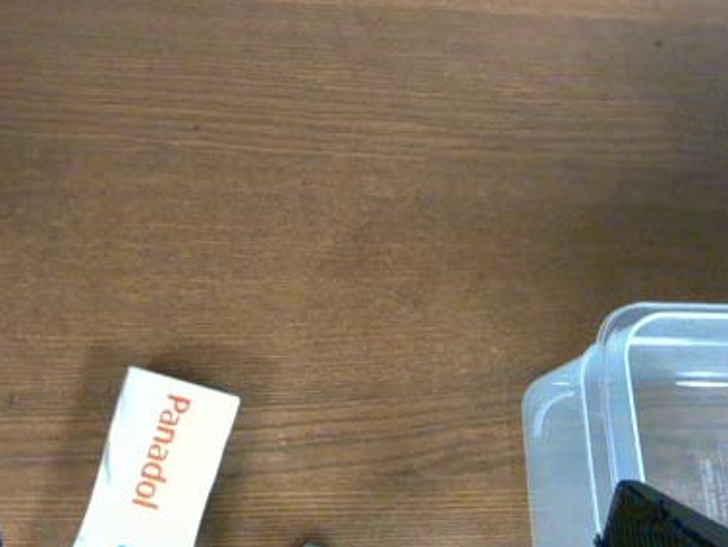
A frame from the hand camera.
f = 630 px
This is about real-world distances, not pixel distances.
range the spot at (547, 424) to the spot at (526, 78) = 8.2 in
the spot at (253, 188) to the spot at (107, 267) dist = 3.4 in
camera depth of the spot at (526, 78) = 15.5 in
